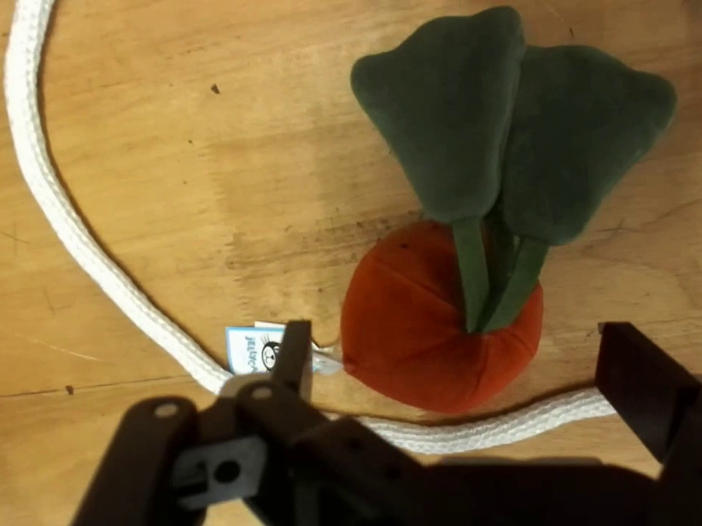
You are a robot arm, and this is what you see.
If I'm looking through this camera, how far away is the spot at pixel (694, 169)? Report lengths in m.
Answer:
0.228 metres
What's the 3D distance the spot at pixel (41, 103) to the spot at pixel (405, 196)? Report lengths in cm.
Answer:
18.7 centimetres
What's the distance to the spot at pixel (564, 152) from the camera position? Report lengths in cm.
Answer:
17.7 centimetres
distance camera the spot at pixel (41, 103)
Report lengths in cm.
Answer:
27.0 centimetres
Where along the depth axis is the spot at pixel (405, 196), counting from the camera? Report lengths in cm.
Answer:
25.3 centimetres
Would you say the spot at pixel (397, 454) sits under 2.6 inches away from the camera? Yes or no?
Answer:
no
